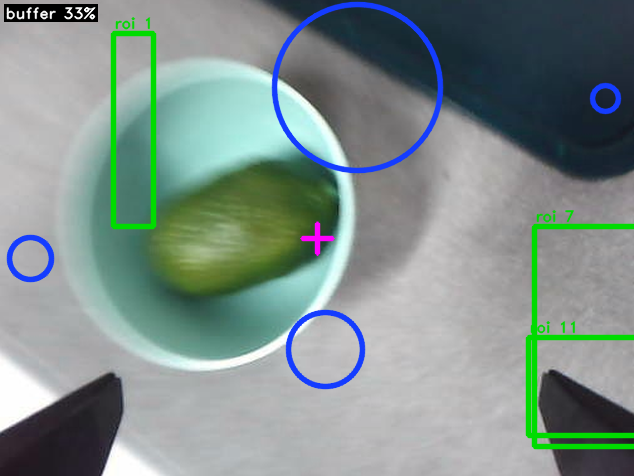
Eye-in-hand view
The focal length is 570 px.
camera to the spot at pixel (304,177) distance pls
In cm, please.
24

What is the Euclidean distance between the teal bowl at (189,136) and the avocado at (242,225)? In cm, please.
6

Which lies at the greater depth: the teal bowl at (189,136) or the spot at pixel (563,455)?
teal bowl at (189,136)

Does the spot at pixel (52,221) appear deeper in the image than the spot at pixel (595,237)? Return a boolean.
true

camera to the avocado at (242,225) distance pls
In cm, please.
23

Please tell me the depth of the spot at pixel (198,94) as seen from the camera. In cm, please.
24

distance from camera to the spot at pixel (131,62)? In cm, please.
30

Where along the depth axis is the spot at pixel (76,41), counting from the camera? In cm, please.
31

